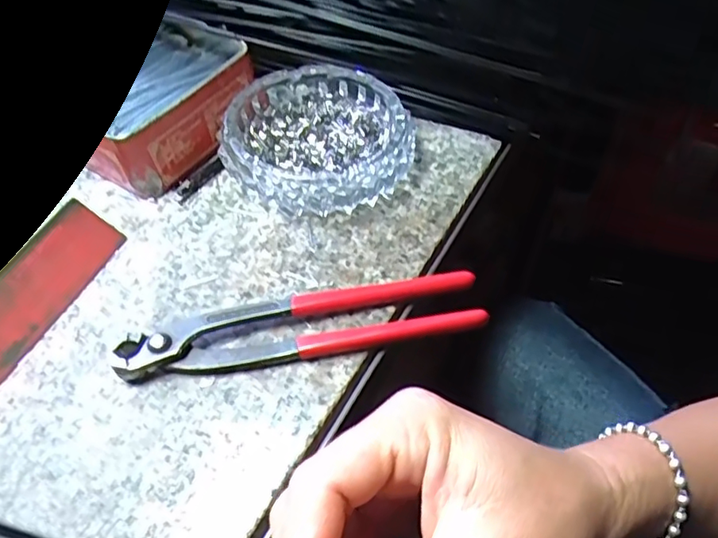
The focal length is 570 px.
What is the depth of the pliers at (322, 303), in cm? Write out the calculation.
Edges: (111, 355), (469, 286)
Actual size across the view: about 20.4 cm
Size in the image = sqrt((469 - 111)^2 + (355 - 286)^2) = 365 px
Depth = focal length * actual size / size in the image = 570 * 20.4 / 365 = 31.9 cm
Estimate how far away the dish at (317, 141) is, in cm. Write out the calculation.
Edges: (219, 141), (415, 141)
Actual size across the view: about 12.9 cm
Size in the image = 415 - 219 = 196 px
Depth = focal length * actual size / size in the image = 570 * 12.9 / 196 = 37.5 cm
